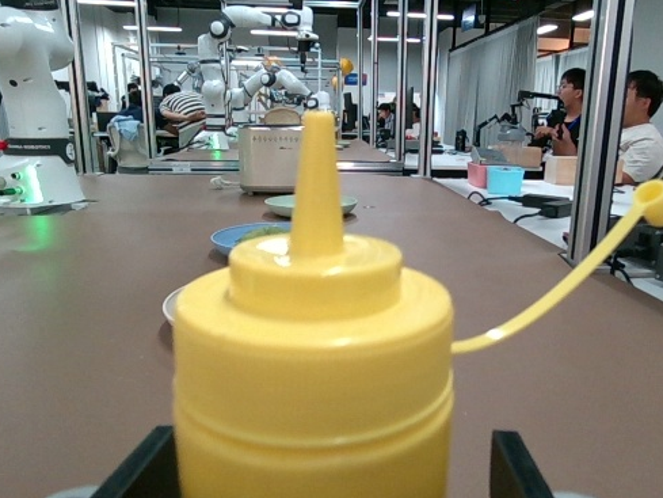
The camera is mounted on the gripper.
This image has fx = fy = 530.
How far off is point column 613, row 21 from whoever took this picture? 631 mm
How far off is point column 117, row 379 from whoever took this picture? 421 mm
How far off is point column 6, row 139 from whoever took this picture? 1153 mm
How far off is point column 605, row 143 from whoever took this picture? 680 mm
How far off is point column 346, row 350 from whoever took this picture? 97 mm
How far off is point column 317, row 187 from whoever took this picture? 108 mm
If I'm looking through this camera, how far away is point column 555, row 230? 1029 mm
